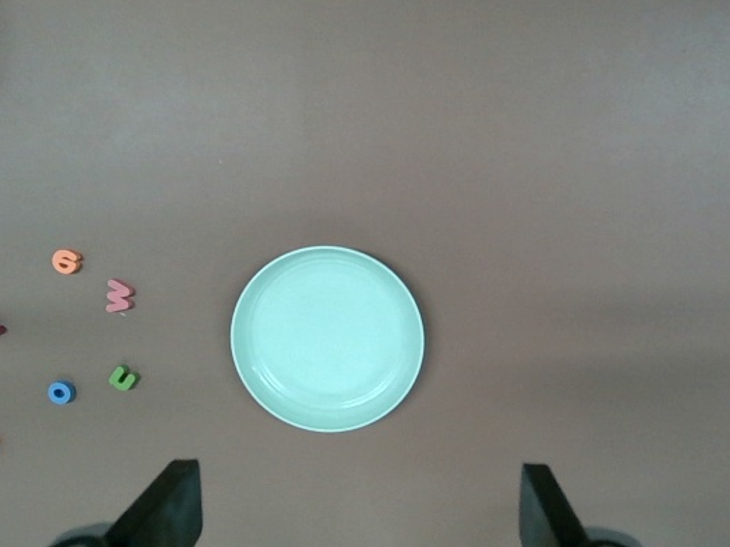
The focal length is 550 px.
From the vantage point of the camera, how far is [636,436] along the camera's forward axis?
576mm

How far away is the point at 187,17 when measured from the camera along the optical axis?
54.4 centimetres

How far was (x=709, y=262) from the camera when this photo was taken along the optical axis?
1.769ft

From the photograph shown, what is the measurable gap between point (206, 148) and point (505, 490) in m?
0.491

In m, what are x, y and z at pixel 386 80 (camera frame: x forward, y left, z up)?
(0.537, -0.021, 0.190)

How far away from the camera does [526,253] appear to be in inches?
21.81

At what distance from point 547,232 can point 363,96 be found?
232 millimetres

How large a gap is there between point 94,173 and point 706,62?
0.624 meters

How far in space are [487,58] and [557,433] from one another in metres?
0.402

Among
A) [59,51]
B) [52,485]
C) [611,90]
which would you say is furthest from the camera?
[52,485]

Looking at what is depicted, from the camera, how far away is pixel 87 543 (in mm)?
112

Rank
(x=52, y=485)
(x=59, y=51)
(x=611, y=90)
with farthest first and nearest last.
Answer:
(x=52, y=485) → (x=59, y=51) → (x=611, y=90)

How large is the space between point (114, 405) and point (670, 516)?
63.8 cm

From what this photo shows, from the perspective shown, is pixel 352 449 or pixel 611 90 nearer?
pixel 611 90

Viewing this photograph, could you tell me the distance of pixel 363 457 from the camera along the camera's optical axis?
23.92 inches

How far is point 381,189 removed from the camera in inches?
21.87

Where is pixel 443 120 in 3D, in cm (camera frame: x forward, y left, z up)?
(53.9, -7.9, 15.3)

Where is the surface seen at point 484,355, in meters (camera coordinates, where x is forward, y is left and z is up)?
(0.576, -0.128, -0.087)

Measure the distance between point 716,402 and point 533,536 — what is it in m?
0.556

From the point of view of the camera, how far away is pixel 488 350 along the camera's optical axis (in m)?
0.574

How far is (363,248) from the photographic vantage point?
567mm

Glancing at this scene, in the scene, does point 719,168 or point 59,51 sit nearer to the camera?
point 719,168

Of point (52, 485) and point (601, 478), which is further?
point (52, 485)
